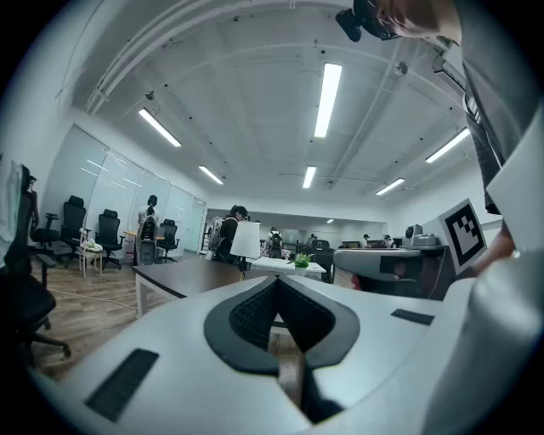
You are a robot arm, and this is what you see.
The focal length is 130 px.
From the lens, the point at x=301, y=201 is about 517 centimetres away.
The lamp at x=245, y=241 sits 62 centimetres from the camera.
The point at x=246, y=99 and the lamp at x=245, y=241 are 294 centimetres apart.
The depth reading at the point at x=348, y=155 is 317 centimetres.
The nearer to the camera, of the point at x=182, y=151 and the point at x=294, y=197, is the point at x=182, y=151.
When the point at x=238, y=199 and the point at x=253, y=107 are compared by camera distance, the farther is the point at x=238, y=199.
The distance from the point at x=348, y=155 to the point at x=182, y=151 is 521 centimetres.
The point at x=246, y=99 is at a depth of 209 centimetres.
